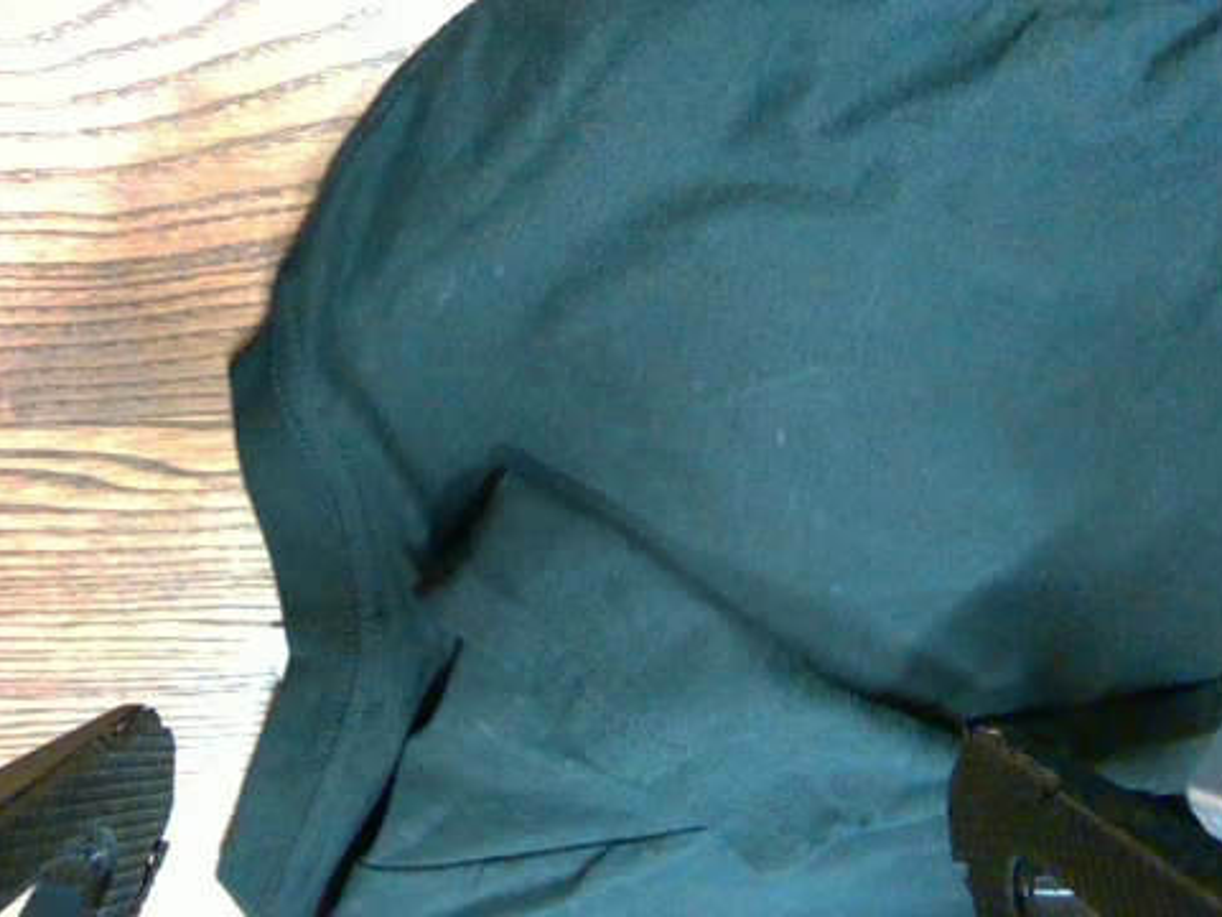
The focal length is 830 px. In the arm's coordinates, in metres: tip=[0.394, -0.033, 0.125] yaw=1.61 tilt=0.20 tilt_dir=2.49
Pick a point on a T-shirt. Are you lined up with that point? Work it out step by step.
T-shirt: at (846, 332)
Going straight down, the gripper lands at: (501, 441)
Gap right in the picture ≈ 0.094 m
Gap up in the picture ≈ 0.028 m
Picture right, in the arm's axes = (cos(yaw), sin(yaw)) = (cos(1.61), sin(1.61)) = (-0.039, 0.999)
Picture up, in the arm's axes = (-sin(yaw), cos(yaw)) = (-0.999, -0.039)
Move = gap right · picture right + gap up · picture up = 0.094 · (-0.039, 0.999) + 0.028 · (-0.999, -0.039) = (-0.032, 0.093) m
Goal = tip + move = (0.394, -0.033) + (-0.032, 0.093) = (0.362, 0.060) m
Distance to move = √((-0.032)² + 0.093²) = 0.098 m
Lined up (within 0.02 m)? 0.098 ≥ 0.02, so no
